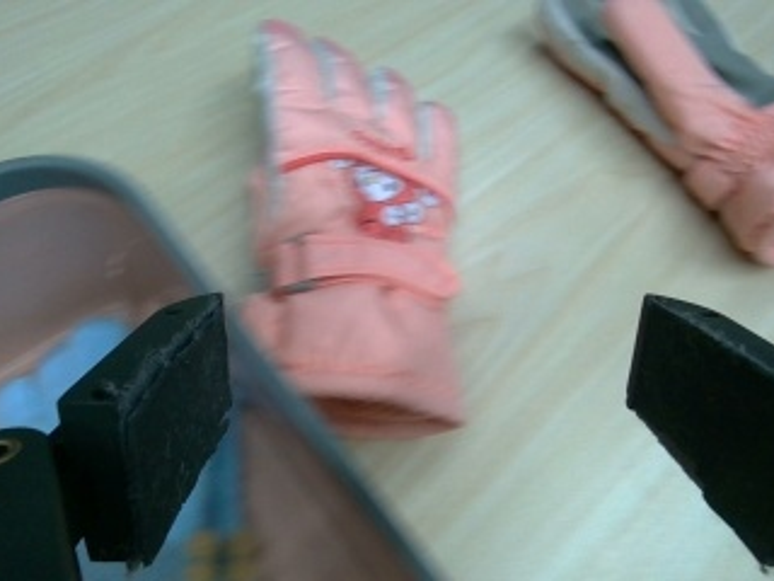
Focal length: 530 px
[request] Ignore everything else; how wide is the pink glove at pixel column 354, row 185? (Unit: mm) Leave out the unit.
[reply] 86
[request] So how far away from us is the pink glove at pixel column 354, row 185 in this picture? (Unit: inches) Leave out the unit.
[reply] 9
